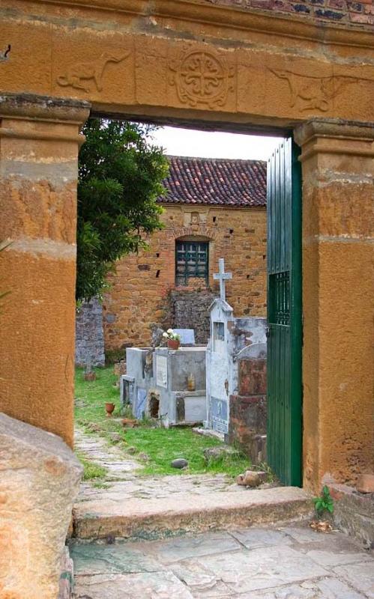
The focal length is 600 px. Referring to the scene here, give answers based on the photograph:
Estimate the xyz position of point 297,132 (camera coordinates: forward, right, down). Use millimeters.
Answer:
(4340, 800, -1211)

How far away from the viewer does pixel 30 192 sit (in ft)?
11.9

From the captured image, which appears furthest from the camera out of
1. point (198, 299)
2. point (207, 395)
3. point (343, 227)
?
point (198, 299)

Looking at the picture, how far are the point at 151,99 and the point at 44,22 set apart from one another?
0.80 meters

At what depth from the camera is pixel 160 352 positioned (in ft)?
38.9

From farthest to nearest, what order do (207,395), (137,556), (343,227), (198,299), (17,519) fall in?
1. (198,299)
2. (207,395)
3. (343,227)
4. (137,556)
5. (17,519)

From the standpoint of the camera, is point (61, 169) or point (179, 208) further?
point (179, 208)

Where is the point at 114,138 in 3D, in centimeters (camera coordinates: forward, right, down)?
(641, -78, -172)

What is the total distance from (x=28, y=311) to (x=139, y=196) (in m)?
3.35

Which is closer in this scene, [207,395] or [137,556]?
[137,556]

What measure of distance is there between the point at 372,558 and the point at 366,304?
167 cm

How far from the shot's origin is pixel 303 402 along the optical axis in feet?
14.2

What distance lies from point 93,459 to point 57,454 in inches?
236

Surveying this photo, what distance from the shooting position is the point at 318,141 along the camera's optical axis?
4.19 m

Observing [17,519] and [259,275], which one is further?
[259,275]

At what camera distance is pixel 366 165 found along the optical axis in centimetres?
429

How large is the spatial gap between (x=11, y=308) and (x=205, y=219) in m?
18.2

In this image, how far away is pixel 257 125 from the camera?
431cm

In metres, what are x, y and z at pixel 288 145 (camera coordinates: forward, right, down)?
(4.59, 0.78, -1.18)

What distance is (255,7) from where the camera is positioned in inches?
159

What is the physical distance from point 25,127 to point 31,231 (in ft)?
2.09

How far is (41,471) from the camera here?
2.33 metres

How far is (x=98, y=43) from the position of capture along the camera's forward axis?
3.80 metres
